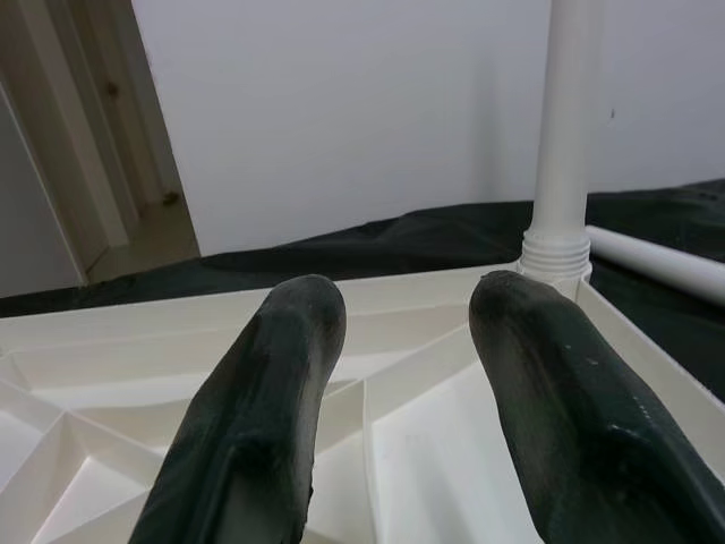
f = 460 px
[INFO] sensor-to-spot at pixel (24,408) distance (cm): 26
[INFO] nearer to lens (the spot at pixel (147,48) / the spot at pixel (596,19)): spot at pixel (596,19)
[INFO] the spot at pixel (24,408) distance from the spot at pixel (330,178) (cm): 34
[INFO] the spot at pixel (100,453) camera range (cm): 22
[INFO] straight-line distance the spot at pixel (147,48) to the spot at pixel (596,19) (cm): 39
